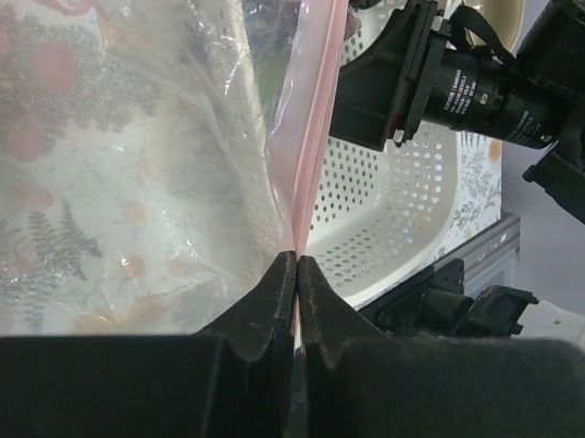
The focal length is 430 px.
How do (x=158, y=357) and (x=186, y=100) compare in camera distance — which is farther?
(x=186, y=100)

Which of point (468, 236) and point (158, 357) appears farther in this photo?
point (468, 236)

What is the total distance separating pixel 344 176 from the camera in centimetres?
45.1

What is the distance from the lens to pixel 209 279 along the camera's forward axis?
0.38 metres

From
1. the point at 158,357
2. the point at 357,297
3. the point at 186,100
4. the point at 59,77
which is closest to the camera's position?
the point at 158,357

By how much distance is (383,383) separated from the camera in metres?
0.03

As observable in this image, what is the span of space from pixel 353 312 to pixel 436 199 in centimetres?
39.5

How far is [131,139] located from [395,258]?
26.0cm

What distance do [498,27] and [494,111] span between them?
12.92 inches

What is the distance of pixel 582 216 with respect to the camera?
28.8 cm

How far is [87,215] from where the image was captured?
0.993ft

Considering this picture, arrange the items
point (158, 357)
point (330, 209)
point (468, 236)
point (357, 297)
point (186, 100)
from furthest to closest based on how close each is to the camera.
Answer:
point (468, 236) > point (330, 209) > point (357, 297) > point (186, 100) > point (158, 357)

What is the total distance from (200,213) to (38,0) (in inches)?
7.14

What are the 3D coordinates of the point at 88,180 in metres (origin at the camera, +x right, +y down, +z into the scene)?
(-0.143, -0.027, 0.299)

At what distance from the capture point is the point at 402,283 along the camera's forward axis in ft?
1.80

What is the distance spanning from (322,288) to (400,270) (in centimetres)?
30.9

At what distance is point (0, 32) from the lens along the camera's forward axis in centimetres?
25.4

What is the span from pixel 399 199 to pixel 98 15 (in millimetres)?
343

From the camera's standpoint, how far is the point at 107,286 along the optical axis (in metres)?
0.32

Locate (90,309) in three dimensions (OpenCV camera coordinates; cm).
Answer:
(-14.8, 6.6, 31.6)

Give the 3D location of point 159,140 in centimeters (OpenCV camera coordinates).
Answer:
(-10.2, -6.0, 32.6)

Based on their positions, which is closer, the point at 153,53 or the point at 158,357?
the point at 158,357

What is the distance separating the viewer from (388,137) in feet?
0.99
